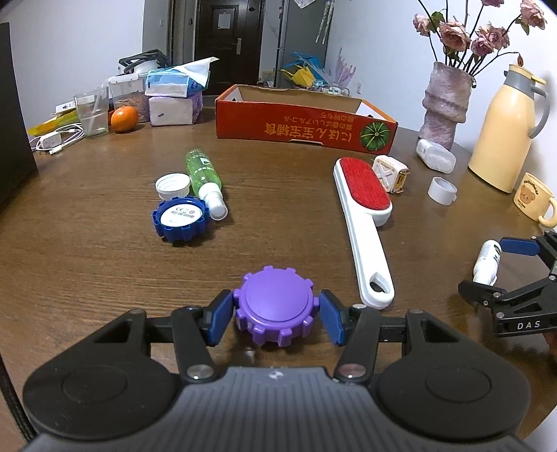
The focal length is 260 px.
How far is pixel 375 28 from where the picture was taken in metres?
1.294

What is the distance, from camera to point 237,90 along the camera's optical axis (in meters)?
0.545

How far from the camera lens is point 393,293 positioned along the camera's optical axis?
0.179 meters

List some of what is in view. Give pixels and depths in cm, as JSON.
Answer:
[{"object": "blue gear cap", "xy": [181, 218], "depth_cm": 22.1}, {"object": "green spray bottle", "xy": [205, 181], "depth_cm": 25.8}, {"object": "orange", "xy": [124, 119], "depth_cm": 43.4}, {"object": "open red cardboard box", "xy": [306, 122], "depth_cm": 40.8}, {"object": "purple gear-shaped cap", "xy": [275, 306], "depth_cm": 14.0}]

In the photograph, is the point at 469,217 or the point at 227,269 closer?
the point at 227,269

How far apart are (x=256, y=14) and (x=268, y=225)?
4.734m

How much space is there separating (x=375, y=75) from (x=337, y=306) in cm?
180.7

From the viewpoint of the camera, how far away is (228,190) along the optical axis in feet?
0.976

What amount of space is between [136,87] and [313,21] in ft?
9.080

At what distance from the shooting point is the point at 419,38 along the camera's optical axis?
2.903 feet

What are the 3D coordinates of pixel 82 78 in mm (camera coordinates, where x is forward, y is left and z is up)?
(1834, 2106, 1656)

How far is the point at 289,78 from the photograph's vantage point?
8.157 feet

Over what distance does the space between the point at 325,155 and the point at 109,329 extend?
39.5 cm

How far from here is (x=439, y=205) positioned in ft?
1.079

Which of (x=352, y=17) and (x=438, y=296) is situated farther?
(x=352, y=17)

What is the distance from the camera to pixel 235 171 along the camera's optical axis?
333 mm

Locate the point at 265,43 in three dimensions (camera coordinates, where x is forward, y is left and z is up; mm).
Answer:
(3612, 207, 3233)

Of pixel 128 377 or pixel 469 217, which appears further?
pixel 469 217
